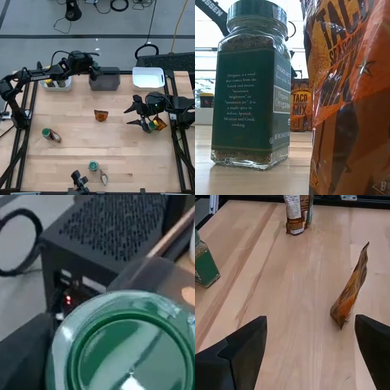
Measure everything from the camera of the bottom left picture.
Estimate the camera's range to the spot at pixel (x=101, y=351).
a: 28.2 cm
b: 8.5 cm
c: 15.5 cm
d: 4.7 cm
b
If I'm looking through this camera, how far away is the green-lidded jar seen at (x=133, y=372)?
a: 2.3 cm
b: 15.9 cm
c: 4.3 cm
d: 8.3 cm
d
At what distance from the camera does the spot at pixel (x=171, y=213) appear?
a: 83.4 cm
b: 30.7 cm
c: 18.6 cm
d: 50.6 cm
d
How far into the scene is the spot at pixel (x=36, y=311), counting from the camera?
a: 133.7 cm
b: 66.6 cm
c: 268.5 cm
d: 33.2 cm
a
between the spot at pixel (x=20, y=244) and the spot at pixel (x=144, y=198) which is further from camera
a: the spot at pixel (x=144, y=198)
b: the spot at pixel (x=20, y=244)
b
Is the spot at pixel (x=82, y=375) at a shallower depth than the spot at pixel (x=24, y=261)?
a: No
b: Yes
b
